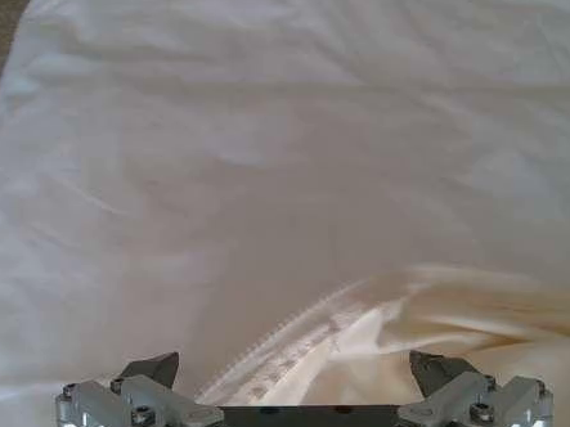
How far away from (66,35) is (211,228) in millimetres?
226

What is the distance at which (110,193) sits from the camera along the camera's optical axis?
0.918ft

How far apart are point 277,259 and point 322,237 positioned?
0.100 ft

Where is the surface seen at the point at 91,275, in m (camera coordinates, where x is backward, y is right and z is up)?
(-0.243, -0.094, -0.031)

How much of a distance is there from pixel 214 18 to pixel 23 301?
275 mm

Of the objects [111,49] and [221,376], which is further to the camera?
[111,49]

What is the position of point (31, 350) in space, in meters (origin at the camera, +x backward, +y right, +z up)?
(-0.216, -0.112, -0.060)

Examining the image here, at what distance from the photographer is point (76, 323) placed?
0.226 metres

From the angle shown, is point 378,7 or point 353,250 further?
point 378,7

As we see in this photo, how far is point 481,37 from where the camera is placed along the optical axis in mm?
438

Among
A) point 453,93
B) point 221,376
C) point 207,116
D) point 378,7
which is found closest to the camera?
point 221,376

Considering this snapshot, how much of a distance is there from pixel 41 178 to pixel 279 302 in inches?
6.09

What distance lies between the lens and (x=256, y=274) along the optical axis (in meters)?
0.256

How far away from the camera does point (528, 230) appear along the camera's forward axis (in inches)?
12.15

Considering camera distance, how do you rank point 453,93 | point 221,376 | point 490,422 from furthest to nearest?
1. point 453,93
2. point 221,376
3. point 490,422

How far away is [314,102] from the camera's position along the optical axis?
0.360m

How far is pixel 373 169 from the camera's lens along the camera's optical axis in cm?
32.3

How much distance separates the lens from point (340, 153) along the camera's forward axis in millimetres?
327

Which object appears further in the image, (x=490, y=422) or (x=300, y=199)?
(x=300, y=199)

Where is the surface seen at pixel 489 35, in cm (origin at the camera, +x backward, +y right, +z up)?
(-44.1, 17.2, 15.0)

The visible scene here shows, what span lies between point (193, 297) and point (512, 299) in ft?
0.515

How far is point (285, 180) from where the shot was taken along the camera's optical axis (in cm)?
30.4

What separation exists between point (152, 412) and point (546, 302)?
0.672ft
